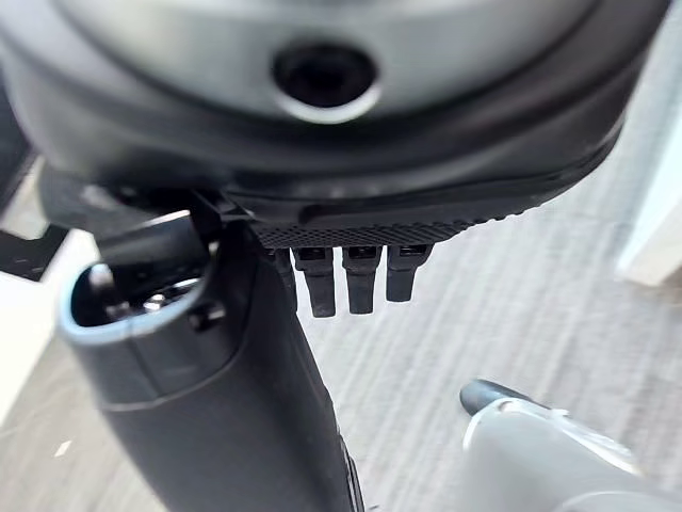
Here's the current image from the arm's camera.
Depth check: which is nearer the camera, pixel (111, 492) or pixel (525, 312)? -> Closer: pixel (525, 312)
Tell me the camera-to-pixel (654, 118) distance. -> The camera is 56.8 cm from pixel (654, 118).
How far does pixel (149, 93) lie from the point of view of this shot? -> Pixel (149, 93) sits about 4.3 cm away.
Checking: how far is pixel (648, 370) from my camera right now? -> Around 47.9 cm.
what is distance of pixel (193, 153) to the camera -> Depth: 4.9 cm.
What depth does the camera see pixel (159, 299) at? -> Maybe 5.5 cm.
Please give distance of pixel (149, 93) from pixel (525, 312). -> 63.0 cm or so.
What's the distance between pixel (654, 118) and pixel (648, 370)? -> It's about 44.3 cm.
